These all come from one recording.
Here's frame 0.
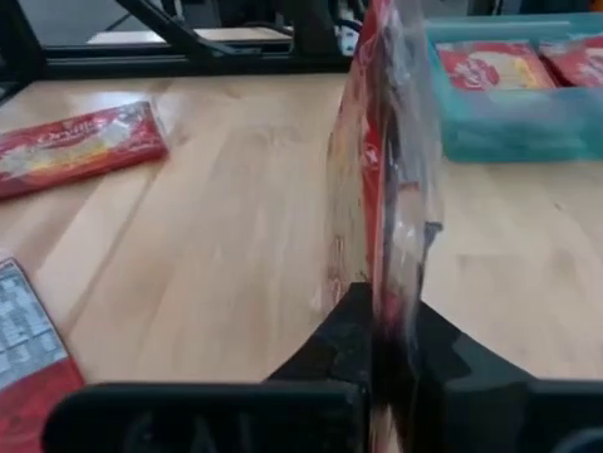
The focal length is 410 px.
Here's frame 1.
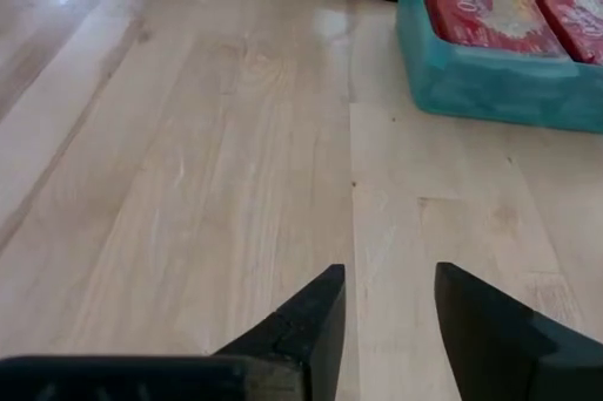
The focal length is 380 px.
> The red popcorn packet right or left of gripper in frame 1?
right
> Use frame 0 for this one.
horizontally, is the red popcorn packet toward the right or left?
left
